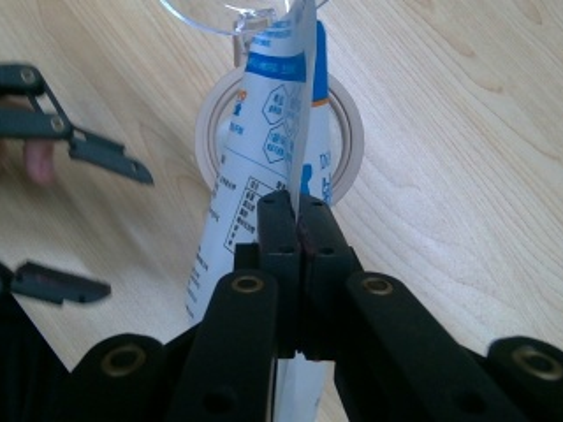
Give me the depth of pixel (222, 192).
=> Roughly 0.145m.
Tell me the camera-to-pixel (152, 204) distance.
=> Pixel (152, 204) sits about 0.258m away.
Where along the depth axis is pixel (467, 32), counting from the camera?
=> Its depth is about 0.289m.
